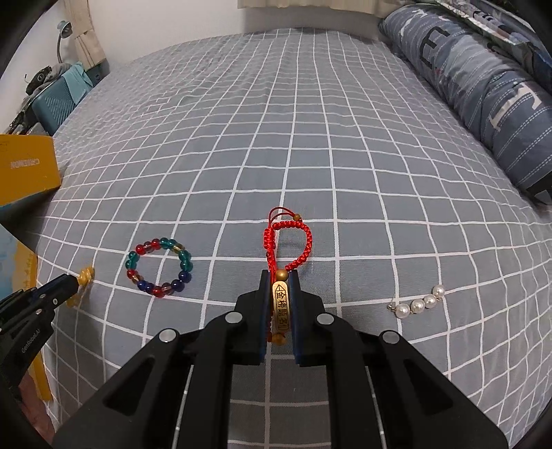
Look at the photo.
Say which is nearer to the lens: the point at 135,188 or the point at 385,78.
the point at 135,188
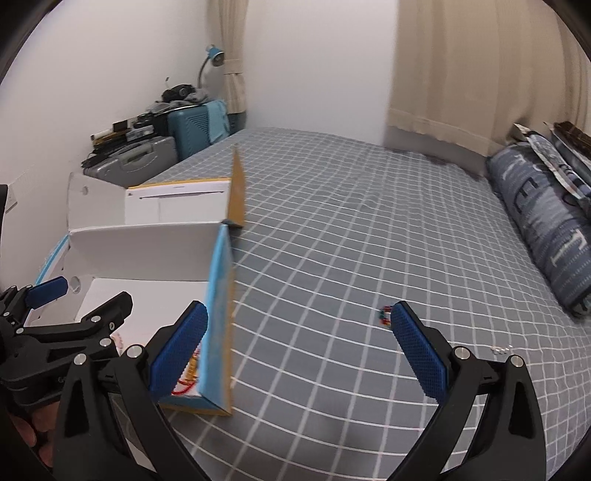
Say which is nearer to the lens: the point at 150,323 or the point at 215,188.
the point at 150,323
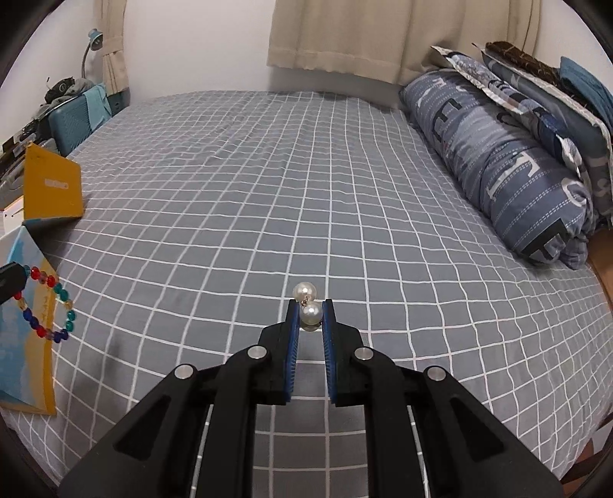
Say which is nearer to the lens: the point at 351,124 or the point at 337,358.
the point at 337,358
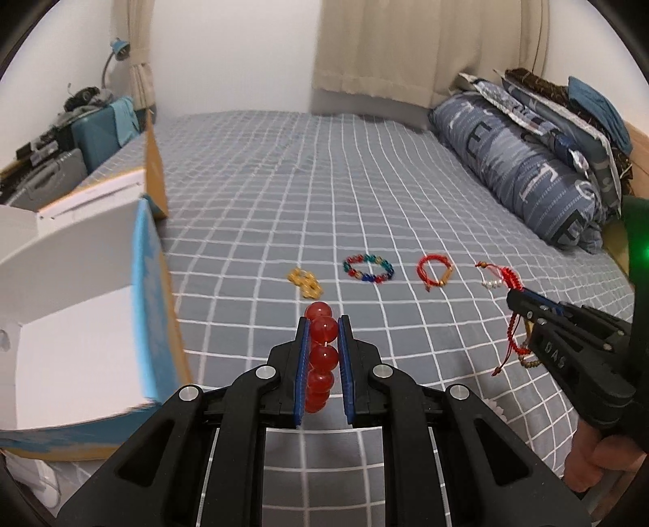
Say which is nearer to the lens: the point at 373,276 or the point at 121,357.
the point at 121,357
